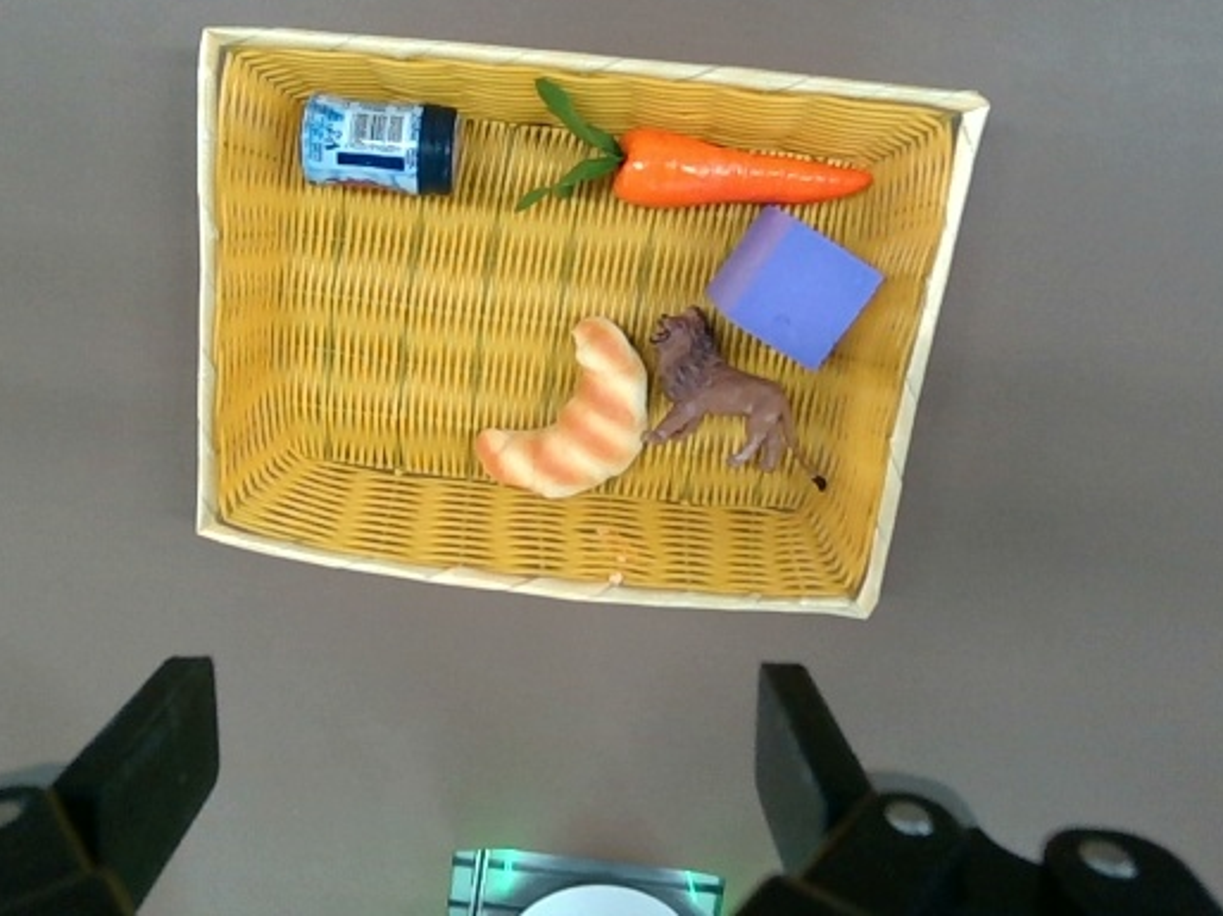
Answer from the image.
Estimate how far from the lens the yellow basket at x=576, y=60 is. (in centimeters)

about 44.0 centimeters

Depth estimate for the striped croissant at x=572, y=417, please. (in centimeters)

about 52.9 centimeters

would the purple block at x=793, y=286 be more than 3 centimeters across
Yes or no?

yes

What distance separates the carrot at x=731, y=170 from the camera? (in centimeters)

about 48.9 centimeters

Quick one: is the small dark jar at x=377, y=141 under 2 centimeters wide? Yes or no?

no

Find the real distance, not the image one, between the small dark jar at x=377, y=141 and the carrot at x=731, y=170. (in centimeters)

about 18.5 centimeters

